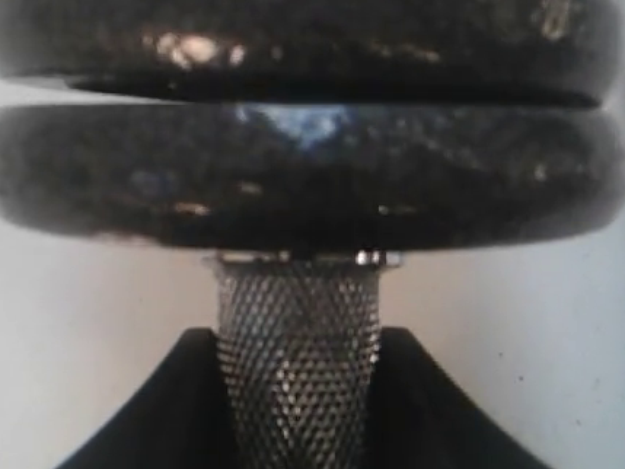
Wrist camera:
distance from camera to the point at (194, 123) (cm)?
Around 6.5 centimetres

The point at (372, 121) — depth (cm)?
Around 6.5 centimetres

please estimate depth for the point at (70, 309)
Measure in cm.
Around 16.9 centimetres

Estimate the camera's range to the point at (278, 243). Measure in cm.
Around 6.7 centimetres

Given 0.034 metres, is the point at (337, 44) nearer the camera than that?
No

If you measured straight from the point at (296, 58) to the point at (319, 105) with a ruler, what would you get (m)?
Around 0.005 metres

